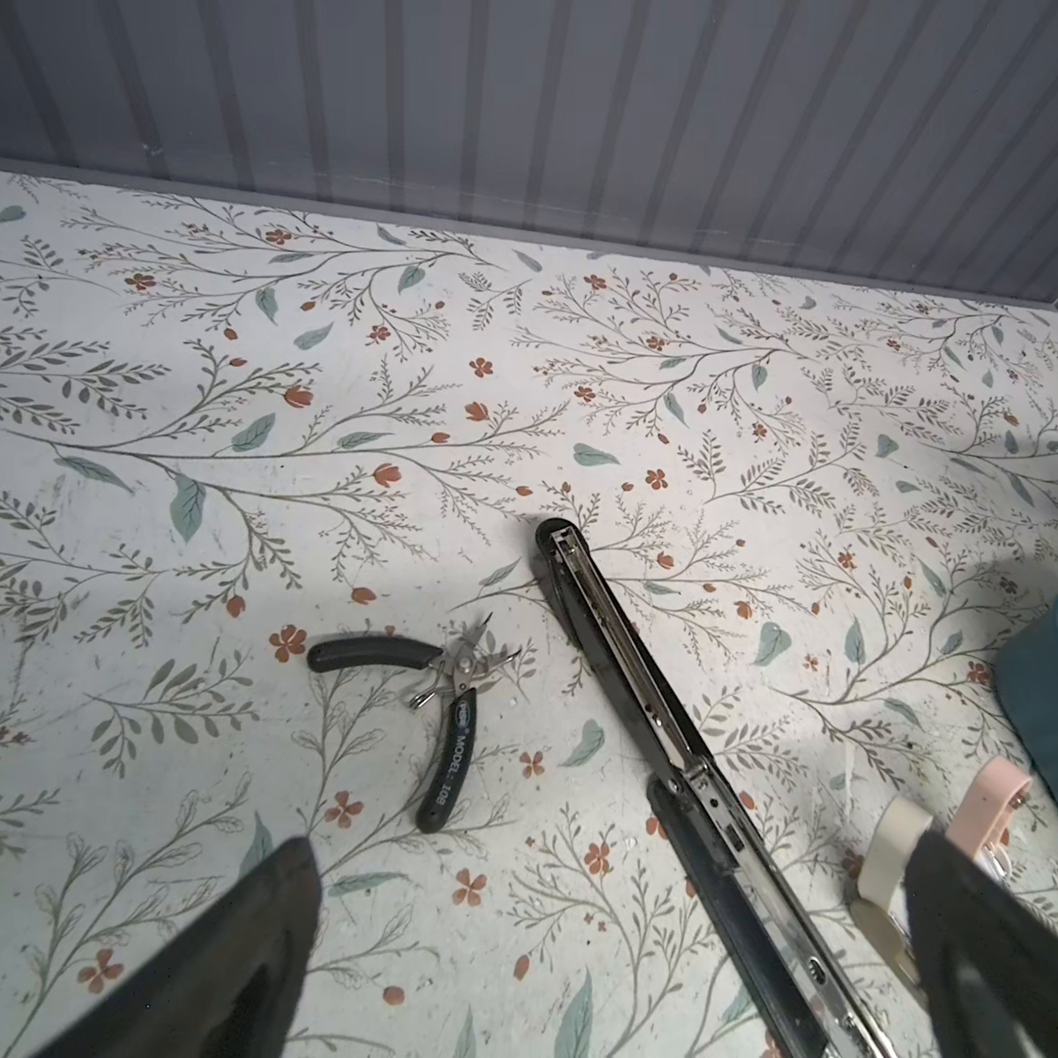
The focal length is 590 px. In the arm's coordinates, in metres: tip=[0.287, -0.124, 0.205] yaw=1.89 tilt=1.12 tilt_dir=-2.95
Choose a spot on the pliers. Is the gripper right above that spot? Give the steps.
Pliers: at (460, 663)
Where the gripper would land: (489, 952)
Error right in the picture ~ -0.028 m
Error up in the picture ~ 0.110 m
Picture right, in the arm's axes = (cos(yaw), sin(yaw)) = (cos(1.89), sin(1.89)) = (-0.314, 0.949)
Picture up, in the arm's axes = (-sin(yaw), cos(yaw)) = (-0.949, -0.314)
Move = error right * picture right + error up * picture up = -0.028 * (-0.314, 0.949) + 0.110 * (-0.949, -0.314) = (-0.096, -0.061) m
Goal = tip + move = (0.287, -0.124) + (-0.096, -0.061) = (0.191, -0.185) m
Distance to move = sqrt((-0.096)**2 + (-0.061)**2) = 0.114 m
Lined up (within 0.02 m)? 0.114 >= 0.02, so no
